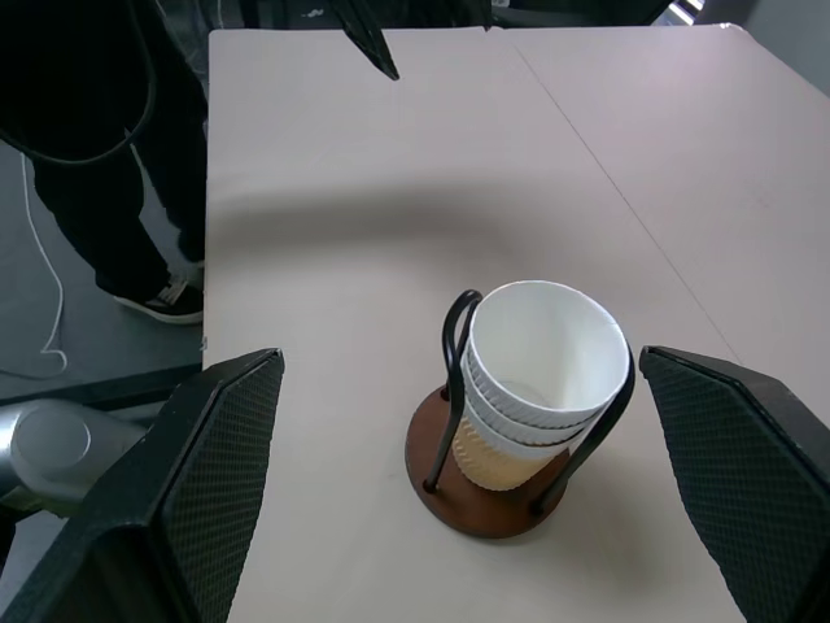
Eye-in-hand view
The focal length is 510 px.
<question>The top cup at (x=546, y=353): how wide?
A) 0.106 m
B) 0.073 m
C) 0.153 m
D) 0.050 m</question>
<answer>B</answer>
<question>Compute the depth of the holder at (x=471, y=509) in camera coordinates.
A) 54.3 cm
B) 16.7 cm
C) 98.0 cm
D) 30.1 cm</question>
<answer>D</answer>
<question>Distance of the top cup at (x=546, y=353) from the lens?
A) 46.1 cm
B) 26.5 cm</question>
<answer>B</answer>
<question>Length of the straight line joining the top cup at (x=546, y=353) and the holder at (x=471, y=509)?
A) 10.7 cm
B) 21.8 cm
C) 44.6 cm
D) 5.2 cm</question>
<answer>A</answer>
